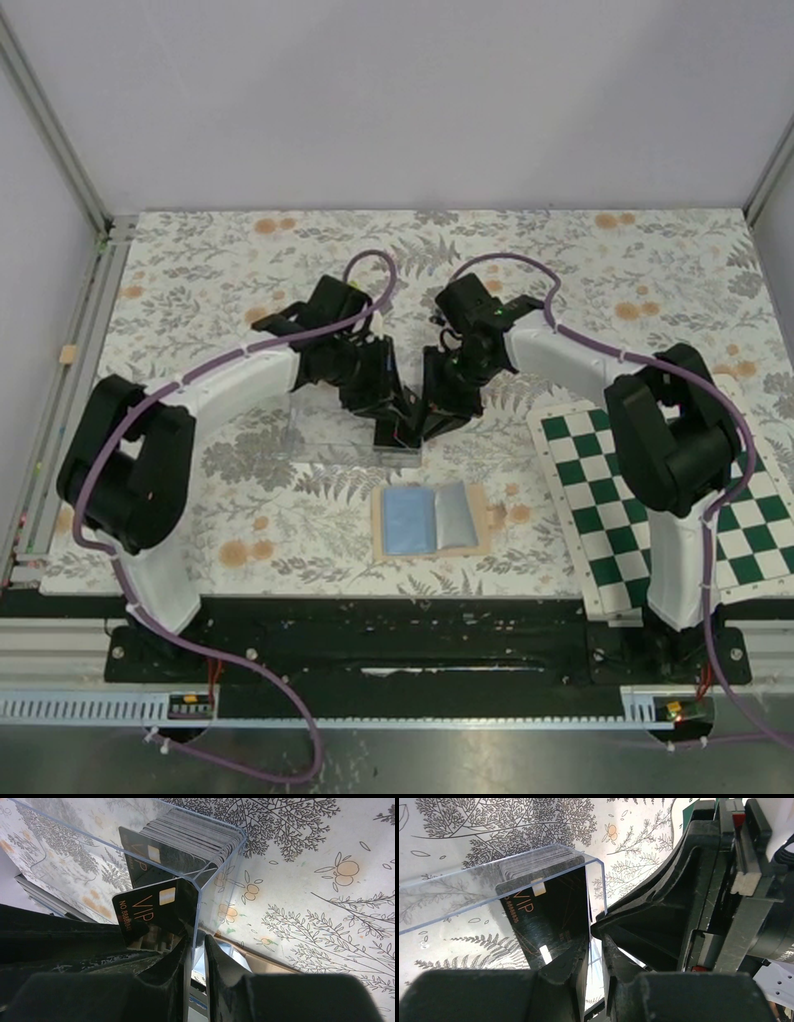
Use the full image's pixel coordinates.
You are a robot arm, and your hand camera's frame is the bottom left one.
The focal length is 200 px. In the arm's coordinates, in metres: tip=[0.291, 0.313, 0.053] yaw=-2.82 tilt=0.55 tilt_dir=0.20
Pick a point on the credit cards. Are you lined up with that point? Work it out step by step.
Credit cards: at (153, 910)
Going straight down, the gripper lands at: (219, 908)
Offset right in the picture ≈ -0.022 m
Offset up in the picture ≈ 0.033 m
Picture right, in the arm's axes = (cos(yaw), sin(yaw)) = (cos(-2.82), sin(-2.82)) = (-0.949, -0.316)
Picture up, in the arm's axes = (-sin(yaw), cos(yaw)) = (0.316, -0.949)
Move = offset right · picture right + offset up · picture up = -0.022 · (-0.949, -0.316) + 0.033 · (0.316, -0.949) = (0.031, -0.024) m
Goal = tip + move = (0.291, 0.313) + (0.031, -0.024) = (0.322, 0.289) m
Length of the move = √(0.031² + (-0.024)²) = 0.039 m
Lined up (within 0.02 m)? 0.039 ≥ 0.02, so no
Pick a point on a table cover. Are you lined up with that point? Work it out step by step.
Table cover: at (302, 892)
Going straight down, the gripper lands at: (219, 908)
Offset right in the picture ≈ 0.054 m
Offset up in the picture ≈ 0.032 m
Picture right, in the arm's axes = (cos(yaw), sin(yaw)) = (cos(-2.82), sin(-2.82)) = (-0.949, -0.316)
Picture up, in the arm's axes = (-sin(yaw), cos(yaw)) = (0.316, -0.949)
Move = offset right · picture right + offset up · picture up = 0.054 · (-0.949, -0.316) + 0.032 · (0.316, -0.949) = (-0.041, -0.047) m
Goal = tip + move = (0.291, 0.313) + (-0.041, -0.047) = (0.250, 0.266) m
Length of the move = √((-0.041)² + (-0.047)²) = 0.062 m
Lined up (within 0.02 m)? 0.062 ≥ 0.02, so no
